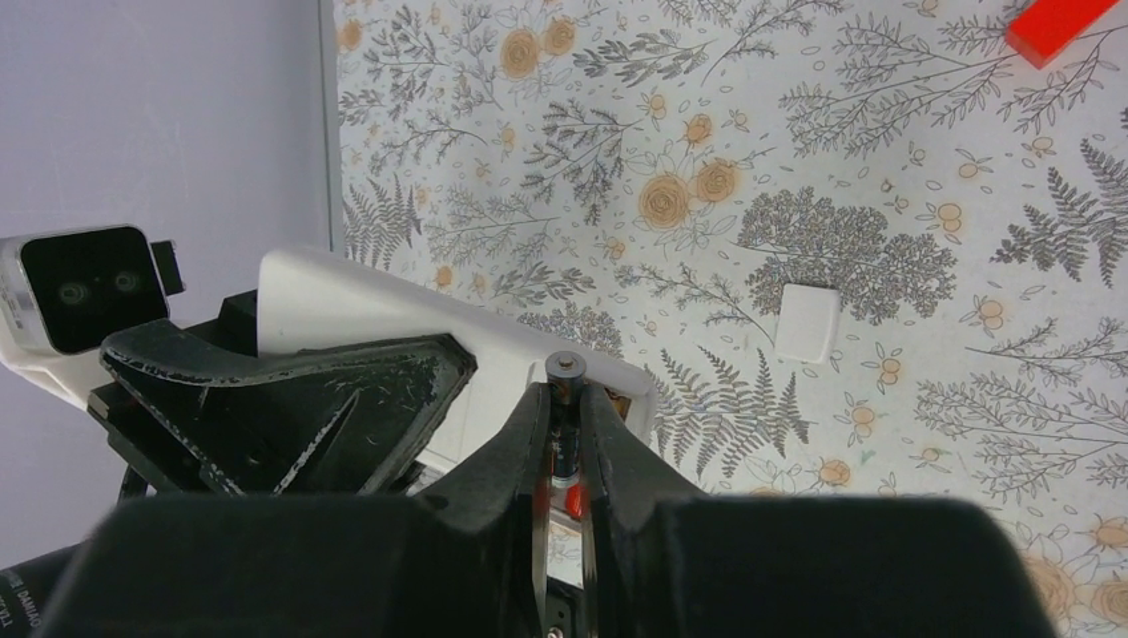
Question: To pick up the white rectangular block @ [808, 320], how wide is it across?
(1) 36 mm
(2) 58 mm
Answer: 1

